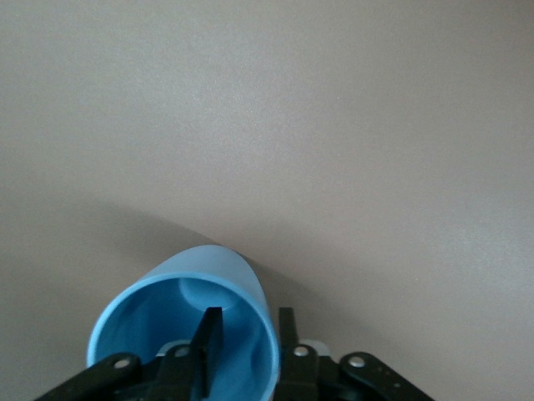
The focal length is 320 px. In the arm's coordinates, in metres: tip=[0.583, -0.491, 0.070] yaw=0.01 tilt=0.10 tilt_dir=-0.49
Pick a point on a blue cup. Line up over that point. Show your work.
Blue cup: pixel (156, 312)
Where the gripper would land: (246, 280)
Error right in the image ≈ -0.051 m
Error up in the image ≈ 0.002 m
Image right, in the arm's axes = (cos(yaw), sin(yaw)) = (cos(0.01), sin(0.01)) = (1.000, 0.010)
Image up, in the arm's axes = (-sin(yaw), cos(yaw)) = (-0.010, 1.000)
Move = error right × image right + error up × image up = -0.051 × (1.000, 0.010) + 0.002 × (-0.010, 1.000) = (-0.051, 0.001) m
Target = tip + move = (0.583, -0.491) + (-0.051, 0.001) = (0.532, -0.490) m
Distance to move = √((-0.051)² + 0.001²) = 0.051 m
Lined up before moving (within 0.02 m)? 0.051 ≥ 0.02, so no
